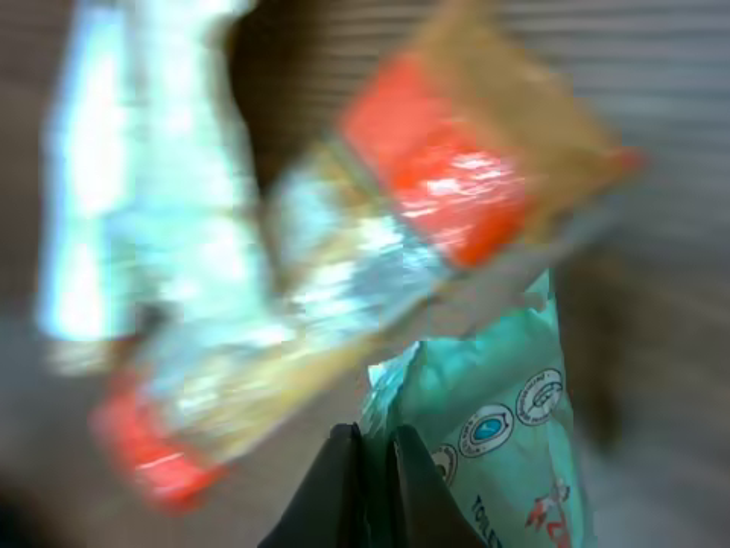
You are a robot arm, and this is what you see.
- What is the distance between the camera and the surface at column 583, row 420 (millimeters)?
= 198
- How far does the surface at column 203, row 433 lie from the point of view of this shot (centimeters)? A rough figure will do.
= 26
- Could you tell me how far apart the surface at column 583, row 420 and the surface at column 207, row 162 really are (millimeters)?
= 185
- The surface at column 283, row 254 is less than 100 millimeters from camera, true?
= No.
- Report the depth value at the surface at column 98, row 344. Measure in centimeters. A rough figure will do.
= 29
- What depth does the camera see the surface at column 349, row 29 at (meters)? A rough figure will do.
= 0.22
